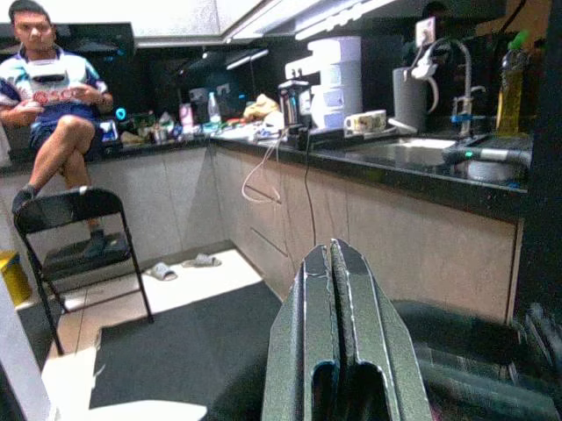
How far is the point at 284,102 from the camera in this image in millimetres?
1682

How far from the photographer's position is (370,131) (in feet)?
4.735

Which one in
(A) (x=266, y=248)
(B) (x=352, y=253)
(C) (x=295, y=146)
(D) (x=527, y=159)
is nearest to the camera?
(B) (x=352, y=253)

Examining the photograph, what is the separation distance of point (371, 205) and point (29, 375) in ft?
3.441

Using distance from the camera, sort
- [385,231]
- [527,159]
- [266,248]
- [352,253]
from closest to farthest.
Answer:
[352,253] < [527,159] < [385,231] < [266,248]

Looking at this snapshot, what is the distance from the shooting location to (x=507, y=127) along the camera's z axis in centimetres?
89.4

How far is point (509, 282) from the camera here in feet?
2.064

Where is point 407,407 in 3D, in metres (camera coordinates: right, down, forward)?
(0.022, 0.035, 0.064)

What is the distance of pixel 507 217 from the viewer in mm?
616

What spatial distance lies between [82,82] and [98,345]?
1.186 meters

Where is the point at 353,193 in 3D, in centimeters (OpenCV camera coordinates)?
(19.6, -4.8, 99.9)

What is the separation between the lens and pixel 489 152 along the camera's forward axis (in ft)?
2.213

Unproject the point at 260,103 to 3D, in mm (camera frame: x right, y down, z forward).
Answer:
(-131, -615, 2057)

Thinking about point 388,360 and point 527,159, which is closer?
point 388,360

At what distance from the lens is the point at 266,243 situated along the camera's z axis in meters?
1.629

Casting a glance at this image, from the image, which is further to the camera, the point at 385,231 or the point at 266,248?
the point at 266,248

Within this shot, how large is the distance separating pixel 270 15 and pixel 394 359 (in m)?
1.827

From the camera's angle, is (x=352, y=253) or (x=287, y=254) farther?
(x=287, y=254)

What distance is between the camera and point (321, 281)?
0.084 metres

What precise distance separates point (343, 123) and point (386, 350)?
1.464 meters

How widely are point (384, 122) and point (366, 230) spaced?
67.7cm

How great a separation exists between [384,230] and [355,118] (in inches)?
23.03

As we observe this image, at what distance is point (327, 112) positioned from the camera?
1.506 m
